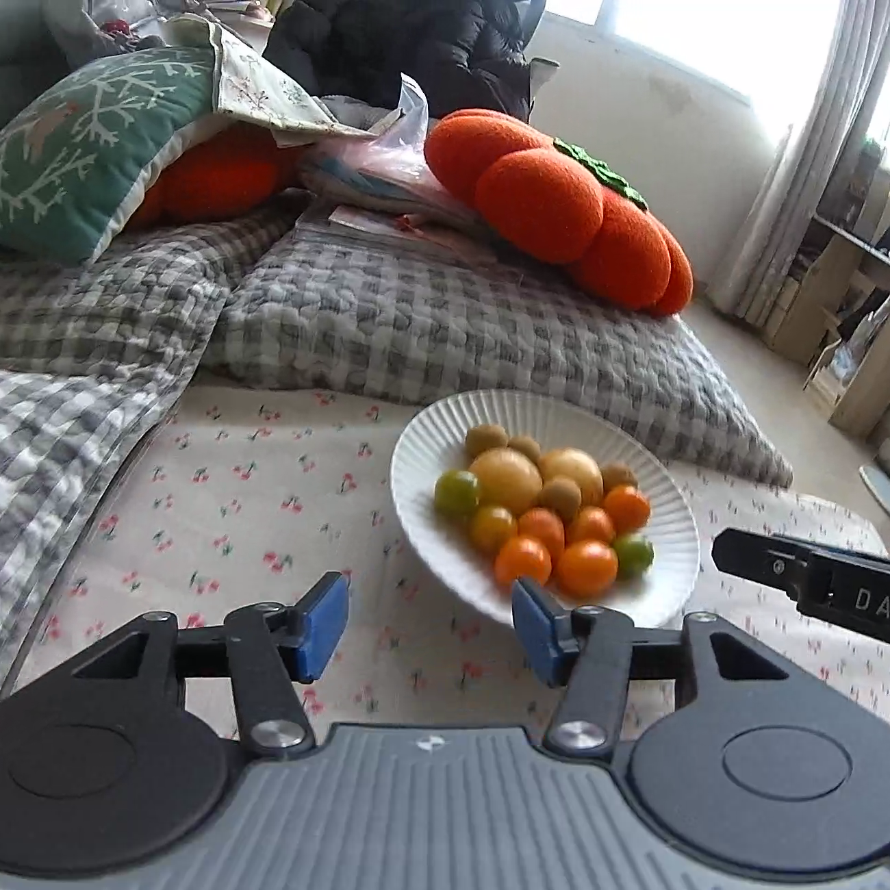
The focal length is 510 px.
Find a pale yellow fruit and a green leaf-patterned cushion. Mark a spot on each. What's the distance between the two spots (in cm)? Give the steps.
Pale yellow fruit: at (511, 483), depth ≈ 31.0 cm
Green leaf-patterned cushion: at (62, 177), depth ≈ 30.5 cm
Gap in the image plane ≈ 45.2 cm
Depth gap = 31.0 − 30.5 = 0.5 cm
Total distance = √(gap in the image plane² + depth gap²) = √(45.2² + 0.5²) = 45.2 cm
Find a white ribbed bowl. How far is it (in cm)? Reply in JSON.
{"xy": [431, 443], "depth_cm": 33.8}
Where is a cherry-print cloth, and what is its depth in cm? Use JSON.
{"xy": [252, 496], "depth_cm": 32.0}
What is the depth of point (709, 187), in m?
1.806
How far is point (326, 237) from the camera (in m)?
0.468
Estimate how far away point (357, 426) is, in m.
0.383
